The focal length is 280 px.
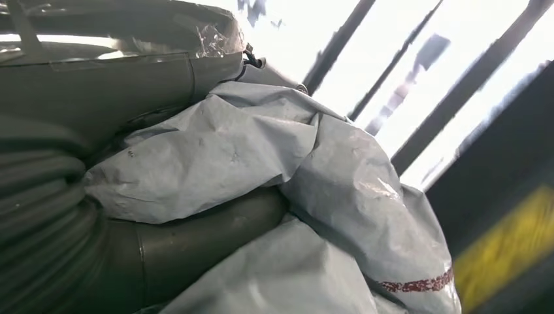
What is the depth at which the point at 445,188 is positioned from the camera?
22.3 centimetres

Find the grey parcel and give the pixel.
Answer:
(274,177)

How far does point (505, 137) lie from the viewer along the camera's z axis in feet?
0.664
